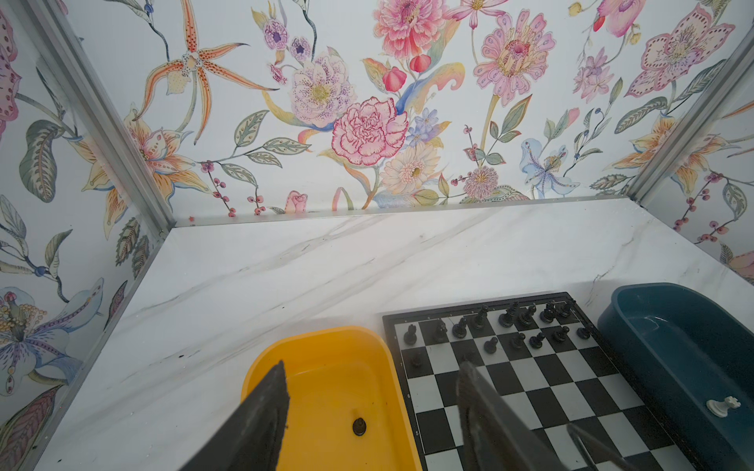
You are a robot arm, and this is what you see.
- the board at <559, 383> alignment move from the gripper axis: Right by 24 cm / down by 23 cm.
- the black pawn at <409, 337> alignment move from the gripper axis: Right by 5 cm / down by 20 cm.
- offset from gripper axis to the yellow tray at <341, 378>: Left by 4 cm / down by 23 cm.
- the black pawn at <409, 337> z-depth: 37 cm.
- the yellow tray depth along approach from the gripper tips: 17 cm.
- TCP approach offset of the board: 16 cm.
